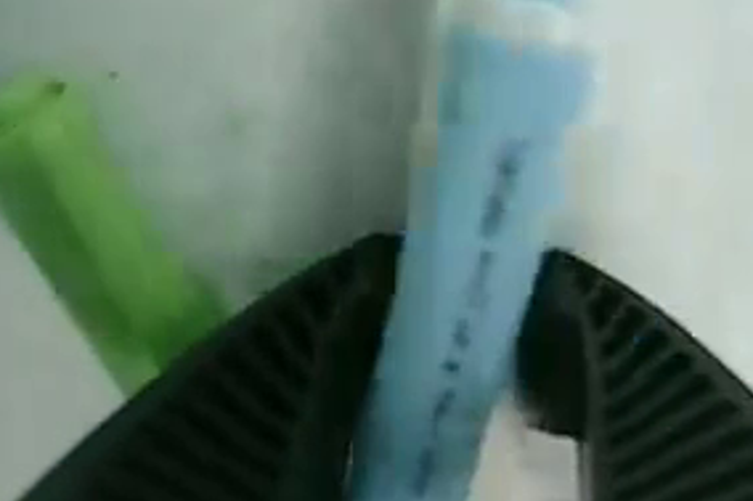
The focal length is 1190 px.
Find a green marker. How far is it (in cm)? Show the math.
Pixel: (70, 218)
Edge pixels: (36, 258), (134, 191)
Apparent size = √((134 - 36)² + (258 - 191)²) = 119 px
Physical size ≈ 1.2 cm
Distance from the camera = focal length × physical size / apparent size = 1190 × 1.2 / 119 = 12.0 cm
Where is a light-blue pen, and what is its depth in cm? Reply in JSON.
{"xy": [507, 102], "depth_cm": 10.8}
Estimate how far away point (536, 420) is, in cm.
14.2
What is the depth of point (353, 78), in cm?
12.5
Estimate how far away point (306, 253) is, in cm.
13.5
